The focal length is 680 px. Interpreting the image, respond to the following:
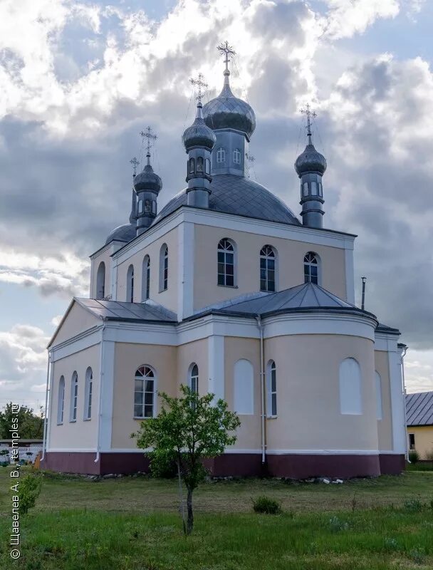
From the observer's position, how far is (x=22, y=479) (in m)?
10.3

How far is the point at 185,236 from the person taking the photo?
23.8 meters

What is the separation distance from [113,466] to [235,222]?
31.4 ft

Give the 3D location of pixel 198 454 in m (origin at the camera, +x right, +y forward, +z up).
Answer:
(-0.29, 10.79, -2.70)

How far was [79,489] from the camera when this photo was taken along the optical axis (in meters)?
18.1

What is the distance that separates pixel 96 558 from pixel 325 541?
3.06 metres

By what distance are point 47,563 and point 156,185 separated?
24.8 m

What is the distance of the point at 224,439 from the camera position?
11.0m

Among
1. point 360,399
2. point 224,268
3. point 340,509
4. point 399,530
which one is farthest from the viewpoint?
point 224,268

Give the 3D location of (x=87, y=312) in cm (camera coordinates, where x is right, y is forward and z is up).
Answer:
(-458, 2406, -98)

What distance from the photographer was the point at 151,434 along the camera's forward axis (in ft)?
35.3

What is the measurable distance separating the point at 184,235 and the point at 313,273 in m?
5.87

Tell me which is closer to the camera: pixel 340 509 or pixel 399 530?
pixel 399 530

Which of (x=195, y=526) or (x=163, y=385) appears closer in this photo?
(x=195, y=526)

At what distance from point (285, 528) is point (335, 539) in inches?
47.1

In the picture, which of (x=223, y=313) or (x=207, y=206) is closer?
(x=223, y=313)

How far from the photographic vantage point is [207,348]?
2145 centimetres

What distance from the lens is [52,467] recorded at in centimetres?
2561

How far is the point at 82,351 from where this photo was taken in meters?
24.6

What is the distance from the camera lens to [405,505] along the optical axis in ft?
40.5

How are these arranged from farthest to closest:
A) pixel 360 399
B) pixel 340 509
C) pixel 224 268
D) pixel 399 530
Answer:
pixel 224 268
pixel 360 399
pixel 340 509
pixel 399 530

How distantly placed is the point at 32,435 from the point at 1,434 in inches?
89.2

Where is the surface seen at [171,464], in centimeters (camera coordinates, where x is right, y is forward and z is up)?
(-73, 1112, -295)
